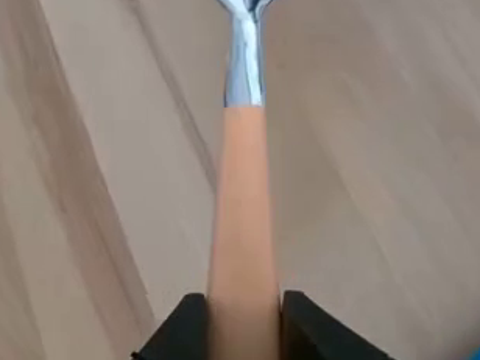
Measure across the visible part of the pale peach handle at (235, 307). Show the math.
Physical size ~ 1.3 cm
Edge pixels: (209, 307), (278, 307)
Size in pixels = 278 - 209 = 69 px
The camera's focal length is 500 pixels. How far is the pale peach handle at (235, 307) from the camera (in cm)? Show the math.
Depth = focal length * physical size / size in pixels = 500 * 1.3 / 69 = 9.4 cm
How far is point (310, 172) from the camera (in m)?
0.21
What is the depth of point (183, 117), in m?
0.23
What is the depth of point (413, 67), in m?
0.22
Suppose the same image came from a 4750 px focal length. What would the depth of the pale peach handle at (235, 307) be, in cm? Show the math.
Depth = focal length * physical size / size in pixels = 4750 * 1.3 / 69 = 89.5 cm
